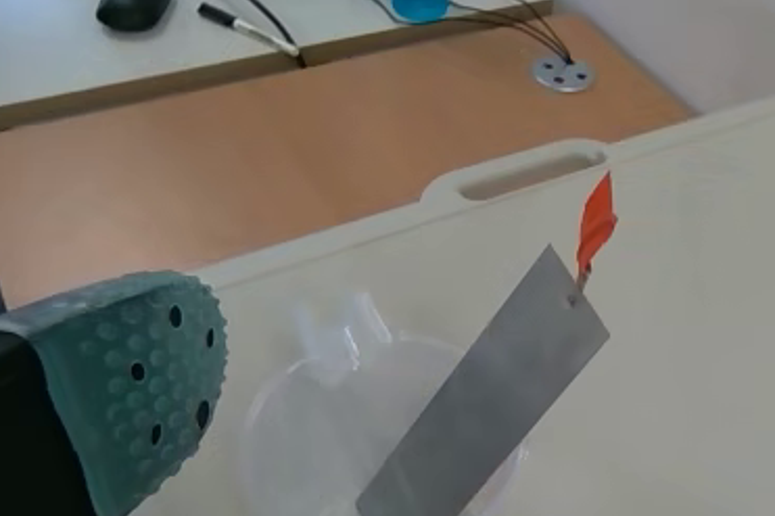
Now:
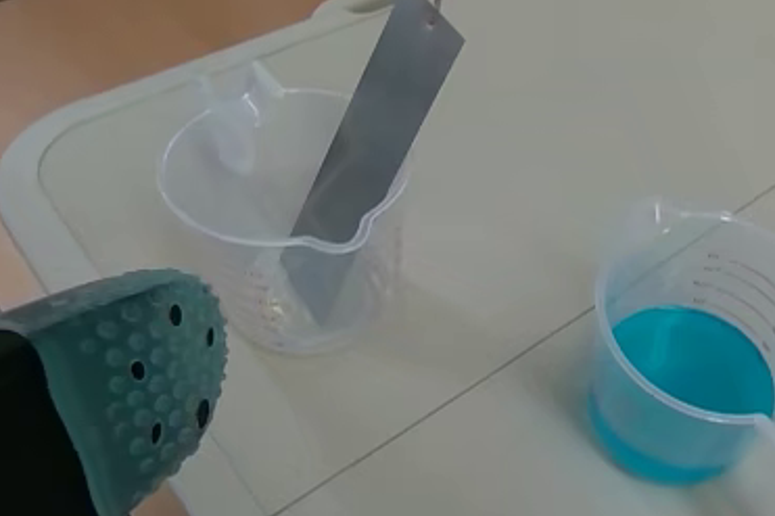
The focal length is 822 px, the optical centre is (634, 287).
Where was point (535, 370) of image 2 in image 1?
out of view
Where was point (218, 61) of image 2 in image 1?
[321, 243]
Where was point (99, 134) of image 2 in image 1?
hidden
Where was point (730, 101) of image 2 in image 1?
out of view
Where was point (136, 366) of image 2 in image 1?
on the gripper
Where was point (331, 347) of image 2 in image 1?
out of view
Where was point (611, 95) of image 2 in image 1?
[731, 320]
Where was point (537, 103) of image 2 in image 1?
[652, 323]
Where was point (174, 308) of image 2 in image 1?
on the gripper
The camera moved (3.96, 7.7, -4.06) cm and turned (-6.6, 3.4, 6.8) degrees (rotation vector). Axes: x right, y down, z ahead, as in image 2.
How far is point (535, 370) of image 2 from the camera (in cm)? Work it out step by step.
Match in image 1: out of view, so can't triangulate
Depth by eye ≈ 37.2 cm
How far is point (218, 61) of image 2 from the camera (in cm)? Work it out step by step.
Match in image 1: (321, 243)
Lens distortion: small
Without the rotation = (321, 243) rotated by (6.6, -3.4, -6.8) degrees = (251, 187)
Shift in y = 187 - 61 = 126 px
Pixels from centre = 187 - 287 = -100 px
Depth = (focal length * move down - pixels from centre * move ahead) / shift = (822 * 7.7 - (-100) * (-4.06)) / 126 = (6329.4 - 406) / 126 = 5923.4 / 126 = 47.0 cm
